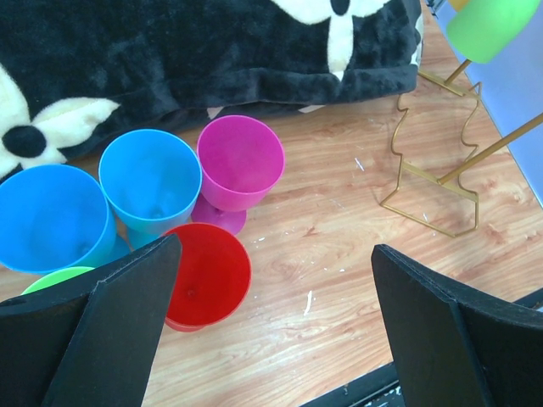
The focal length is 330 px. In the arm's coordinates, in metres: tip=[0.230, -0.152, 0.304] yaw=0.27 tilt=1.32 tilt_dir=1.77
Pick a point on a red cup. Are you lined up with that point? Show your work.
Red cup: at (214, 273)
Where the gripper would land if it went straight down: (225, 299)
Gap right in the picture ≈ -0.008 m
Gap up in the picture ≈ 0.029 m
Picture right, in the arm's axes = (cos(yaw), sin(yaw)) = (cos(0.27), sin(0.27)) = (0.964, 0.267)
Picture up, in the arm's axes = (-sin(yaw), cos(yaw)) = (-0.267, 0.964)
Move = gap right · picture right + gap up · picture up = -0.008 · (0.964, 0.267) + 0.029 · (-0.267, 0.964) = (-0.015, 0.026) m
New position = tip + move = (0.230, -0.152) + (-0.015, 0.026) = (0.215, -0.126) m
Distance to move = √((-0.015)² + 0.026²) = 0.030 m
Lined up (within 0.02 m)? 0.030 ≥ 0.02, so no
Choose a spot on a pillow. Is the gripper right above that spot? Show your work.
Pillow: at (93, 71)
Where the gripper would land if it went straight down: (225, 299)
Gap right in the picture ≈ -0.142 m
Gap up in the picture ≈ 0.187 m
Picture right, in the arm's axes = (cos(yaw), sin(yaw)) = (cos(0.27), sin(0.27)) = (0.964, 0.267)
Picture up, in the arm's axes = (-sin(yaw), cos(yaw)) = (-0.267, 0.964)
Move = gap right · picture right + gap up · picture up = -0.142 · (0.964, 0.267) + 0.187 · (-0.267, 0.964) = (-0.187, 0.142) m
New position = tip + move = (0.230, -0.152) + (-0.187, 0.142) = (0.043, -0.010) m
Distance to move = √((-0.187)² + 0.142²) = 0.235 m
Lined up (within 0.02 m)? 0.235 ≥ 0.02, so no
